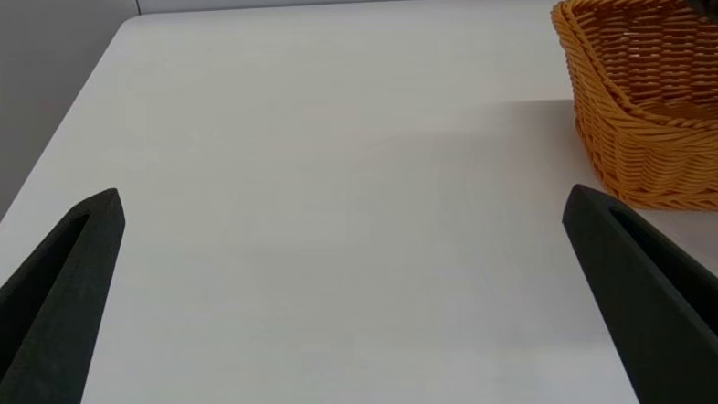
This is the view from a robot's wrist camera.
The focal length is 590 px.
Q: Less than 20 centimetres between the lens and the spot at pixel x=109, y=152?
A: no
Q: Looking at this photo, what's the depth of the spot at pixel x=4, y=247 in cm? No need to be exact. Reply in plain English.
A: The spot at pixel x=4, y=247 sits about 39 centimetres away.
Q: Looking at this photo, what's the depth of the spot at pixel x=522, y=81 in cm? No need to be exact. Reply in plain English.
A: About 57 centimetres.
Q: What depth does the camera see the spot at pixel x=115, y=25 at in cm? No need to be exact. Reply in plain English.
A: 71 centimetres.
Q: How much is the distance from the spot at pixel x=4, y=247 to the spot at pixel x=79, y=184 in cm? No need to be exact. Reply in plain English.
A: Best guess: 8 centimetres.
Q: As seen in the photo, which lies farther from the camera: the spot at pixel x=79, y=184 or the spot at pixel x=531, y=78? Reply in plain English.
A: The spot at pixel x=531, y=78 is deeper.
